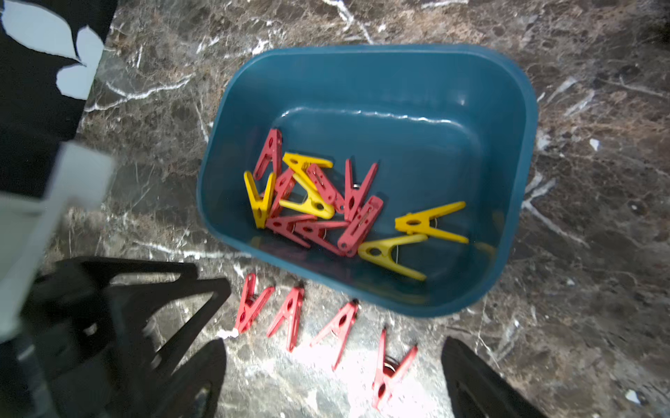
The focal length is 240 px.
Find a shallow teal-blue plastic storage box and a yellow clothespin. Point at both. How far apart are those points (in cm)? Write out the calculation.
Shallow teal-blue plastic storage box: pixel (431, 110), depth ≈ 20.8 cm
Yellow clothespin: pixel (385, 246), depth ≈ 19.9 cm
Difference in the image plane ≈ 11.8 cm
Depth difference = 20.8 - 19.9 = 0.9 cm
Distance = √(difference in the image plane² + depth difference²) = √(11.8² + 0.9²) = 11.8 cm
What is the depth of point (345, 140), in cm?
24.1
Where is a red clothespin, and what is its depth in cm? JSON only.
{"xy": [289, 312], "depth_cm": 22.7}
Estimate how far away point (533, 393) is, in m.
0.165
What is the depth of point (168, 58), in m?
0.377
